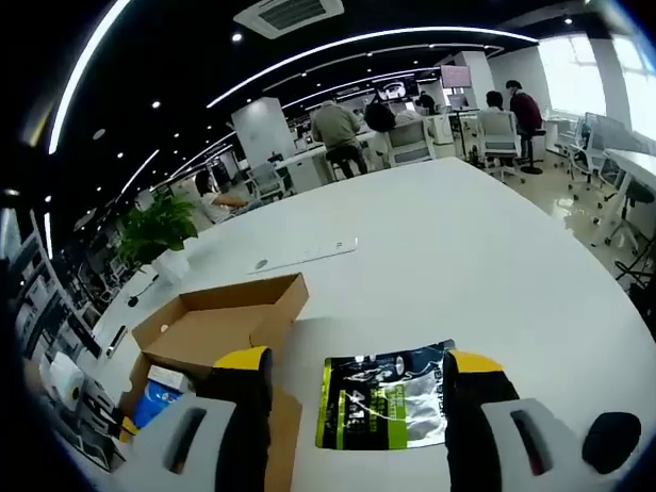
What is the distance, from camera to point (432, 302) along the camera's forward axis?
27.2cm

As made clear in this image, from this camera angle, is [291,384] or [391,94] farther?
[391,94]

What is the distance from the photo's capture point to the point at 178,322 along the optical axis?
1.123ft

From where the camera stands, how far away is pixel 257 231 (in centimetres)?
79.3

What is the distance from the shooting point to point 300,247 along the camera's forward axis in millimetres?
551

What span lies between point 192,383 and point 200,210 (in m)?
2.53

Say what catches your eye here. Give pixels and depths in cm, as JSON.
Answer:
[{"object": "shoe box", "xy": [220, 323], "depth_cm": 30.6}, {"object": "flat white strip", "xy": [306, 253], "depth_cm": 51.2}, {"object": "table", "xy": [471, 248], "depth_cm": 32.9}]

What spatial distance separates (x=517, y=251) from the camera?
0.28 m

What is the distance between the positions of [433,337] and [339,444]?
163 mm

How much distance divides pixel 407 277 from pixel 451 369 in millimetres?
264

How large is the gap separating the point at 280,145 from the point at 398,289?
19.067ft

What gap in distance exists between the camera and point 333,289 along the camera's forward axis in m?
0.37

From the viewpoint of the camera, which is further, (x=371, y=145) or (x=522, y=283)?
(x=371, y=145)

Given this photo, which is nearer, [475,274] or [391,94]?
[475,274]

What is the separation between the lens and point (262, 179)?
3.32 meters

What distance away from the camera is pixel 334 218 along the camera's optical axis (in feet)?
2.10

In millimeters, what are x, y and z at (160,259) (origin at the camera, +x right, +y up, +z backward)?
(-595, -40, -628)

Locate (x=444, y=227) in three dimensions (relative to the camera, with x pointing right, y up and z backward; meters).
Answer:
(0.235, 0.039, -0.411)
